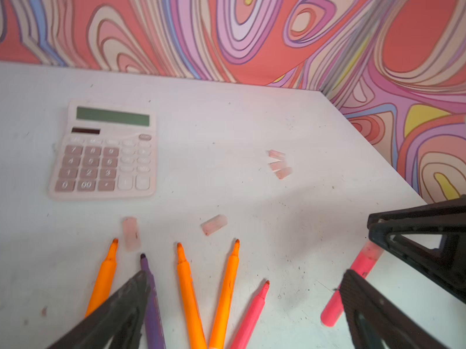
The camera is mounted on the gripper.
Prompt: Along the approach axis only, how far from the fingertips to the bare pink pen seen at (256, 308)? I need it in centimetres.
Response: 8.3 cm more.

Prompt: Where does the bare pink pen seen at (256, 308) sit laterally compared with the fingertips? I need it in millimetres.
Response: Approximately 15 mm to the right.

